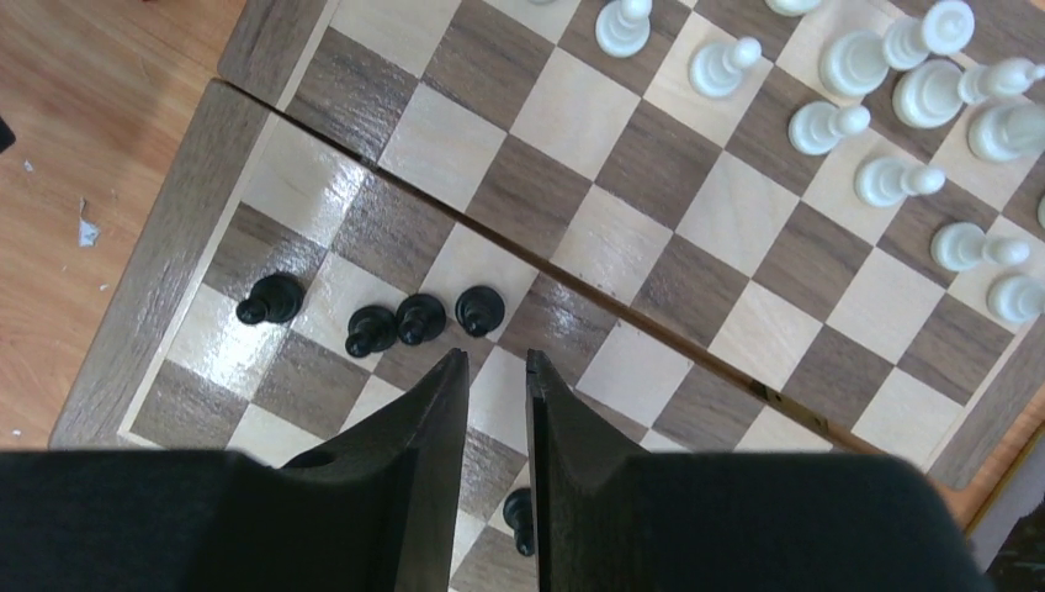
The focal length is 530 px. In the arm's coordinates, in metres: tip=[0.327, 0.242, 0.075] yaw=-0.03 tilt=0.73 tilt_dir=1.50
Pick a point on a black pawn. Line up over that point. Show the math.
Black pawn: pixel (274, 302)
Where the gripper would land: (496, 341)
Gap right in the picture ≈ -0.067 m
Gap up in the picture ≈ 0.015 m
Picture right, in the arm's axes = (cos(yaw), sin(yaw)) = (cos(-0.03), sin(-0.03)) = (1.000, -0.030)
Picture up, in the arm's axes = (-sin(yaw), cos(yaw)) = (0.030, 1.000)
Move = gap right · picture right + gap up · picture up = -0.067 · (1.000, -0.030) + 0.015 · (0.030, 1.000) = (-0.067, 0.017) m
Goal = tip + move = (0.327, 0.242) + (-0.067, 0.017) = (0.260, 0.259) m
Length of the move = √((-0.067)² + 0.017²) = 0.069 m
Lined up before moving (within 0.02 m)? 0.069 ≥ 0.02, so no
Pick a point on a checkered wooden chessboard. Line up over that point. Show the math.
Checkered wooden chessboard: pixel (643, 181)
Where the gripper would land: (496, 341)
Gap right in the picture ≈ 0.046 m
Gap up in the picture ≈ 0.051 m
Picture right, in the arm's axes = (cos(yaw), sin(yaw)) = (cos(-0.03), sin(-0.03)) = (1.000, -0.030)
Picture up, in the arm's axes = (-sin(yaw), cos(yaw)) = (0.030, 1.000)
Move = gap right · picture right + gap up · picture up = 0.046 · (1.000, -0.030) + 0.051 · (0.030, 1.000) = (0.048, 0.050) m
Goal = tip + move = (0.327, 0.242) + (0.048, 0.050) = (0.375, 0.292) m
Length of the move = √(0.048² + 0.050²) = 0.069 m
Lined up before moving (within 0.02 m)? 0.069 ≥ 0.02, so no
